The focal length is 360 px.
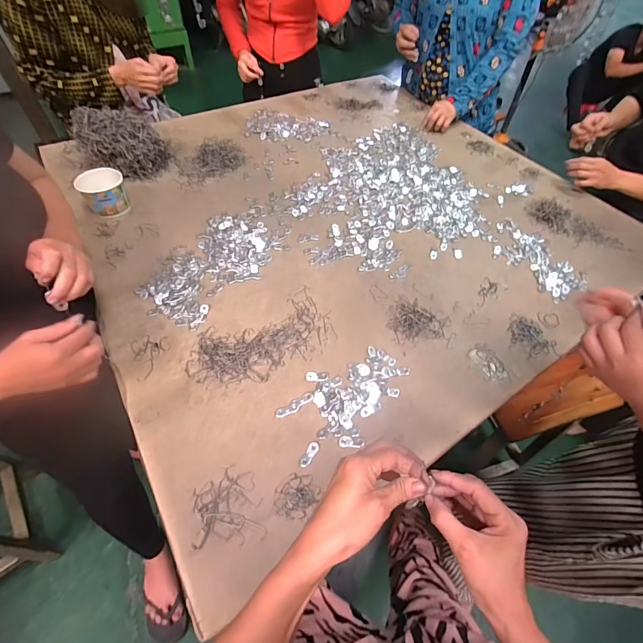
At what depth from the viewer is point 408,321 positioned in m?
0.675

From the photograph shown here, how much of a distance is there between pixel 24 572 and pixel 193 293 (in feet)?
3.403

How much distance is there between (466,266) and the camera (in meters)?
0.769

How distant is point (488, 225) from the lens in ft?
2.807

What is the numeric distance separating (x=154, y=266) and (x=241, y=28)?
1091mm

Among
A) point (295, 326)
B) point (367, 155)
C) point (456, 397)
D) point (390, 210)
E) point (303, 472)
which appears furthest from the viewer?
point (367, 155)

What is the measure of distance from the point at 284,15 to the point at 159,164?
70.8 cm

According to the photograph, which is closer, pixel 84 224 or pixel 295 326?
pixel 295 326

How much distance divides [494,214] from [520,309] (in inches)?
12.38

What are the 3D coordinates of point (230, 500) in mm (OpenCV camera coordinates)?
(-121, 238, 505)

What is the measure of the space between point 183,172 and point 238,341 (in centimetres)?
57.8

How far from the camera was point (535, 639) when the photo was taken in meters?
0.298

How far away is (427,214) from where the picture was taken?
2.863 feet

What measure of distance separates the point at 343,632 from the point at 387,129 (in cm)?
123.9

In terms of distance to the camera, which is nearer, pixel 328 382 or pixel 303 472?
pixel 303 472

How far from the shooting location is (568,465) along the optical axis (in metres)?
0.580

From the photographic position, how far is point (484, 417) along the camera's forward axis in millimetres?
578

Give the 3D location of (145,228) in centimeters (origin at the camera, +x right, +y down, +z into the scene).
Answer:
(-39.9, -21.6, 83.2)

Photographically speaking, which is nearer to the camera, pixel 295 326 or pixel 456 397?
pixel 456 397

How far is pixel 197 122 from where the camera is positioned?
1156 mm

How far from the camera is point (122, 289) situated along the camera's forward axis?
0.712 meters

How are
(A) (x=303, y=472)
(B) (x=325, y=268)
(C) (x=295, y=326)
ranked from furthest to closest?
(B) (x=325, y=268) > (C) (x=295, y=326) > (A) (x=303, y=472)

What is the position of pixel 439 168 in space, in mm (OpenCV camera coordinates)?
(340, -441, 991)
